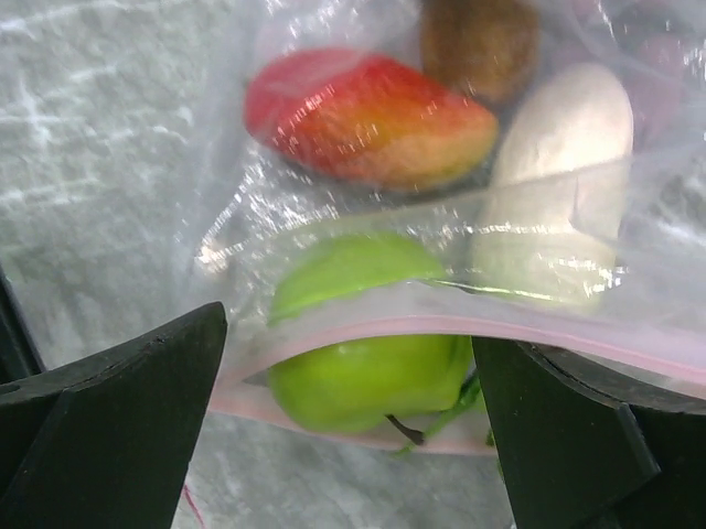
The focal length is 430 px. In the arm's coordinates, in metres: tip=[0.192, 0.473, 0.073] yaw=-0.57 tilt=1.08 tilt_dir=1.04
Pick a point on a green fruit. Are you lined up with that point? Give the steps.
Green fruit: pixel (342, 388)
Spot straight below the gripper: (346, 315)
Offset right in the picture ≈ 0.000 m
Offset up in the picture ≈ -0.024 m
Picture right, in the arm's axes = (cos(yaw), sin(yaw)) = (cos(-0.57), sin(-0.57)) = (0.842, -0.540)
Picture up, in the arm's axes = (-sin(yaw), cos(yaw)) = (0.540, 0.842)
Move = offset right × picture right + offset up × picture up = 0.000 × (0.842, -0.540) + (-0.024) × (0.540, 0.842) = (-0.013, -0.020) m
Goal = tip + move = (0.192, 0.473) + (-0.013, -0.020) = (0.179, 0.453) m
Length of the move = √((-0.013)² + (-0.020)²) = 0.024 m
Lined up (within 0.02 m)? 0.024 ≥ 0.02, so no
